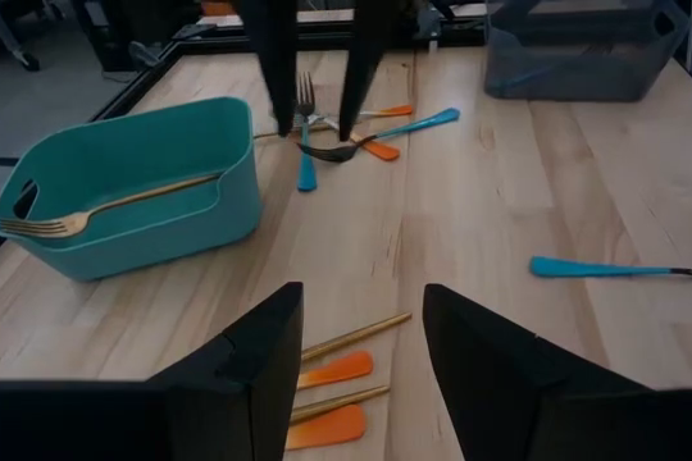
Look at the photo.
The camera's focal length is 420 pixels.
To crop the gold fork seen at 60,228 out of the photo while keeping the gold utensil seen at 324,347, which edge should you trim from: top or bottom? Top
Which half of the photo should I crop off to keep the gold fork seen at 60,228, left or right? Right
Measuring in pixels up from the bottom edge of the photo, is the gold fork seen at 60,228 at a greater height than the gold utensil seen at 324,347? Yes
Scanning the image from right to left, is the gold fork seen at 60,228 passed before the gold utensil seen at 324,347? No
